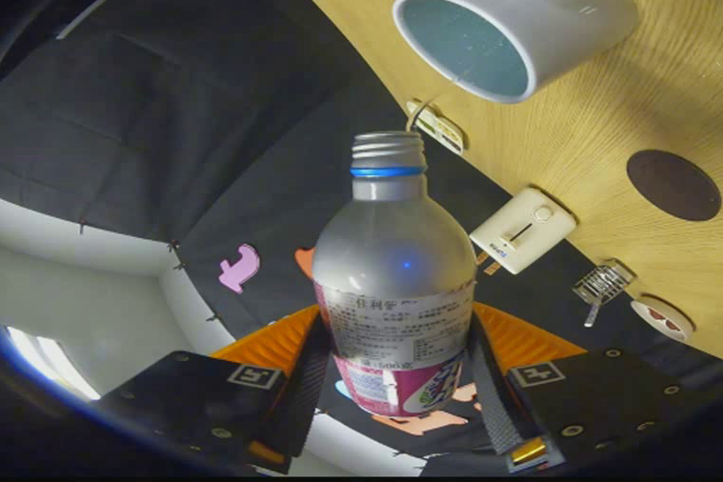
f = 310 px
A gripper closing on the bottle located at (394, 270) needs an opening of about 5.9cm.
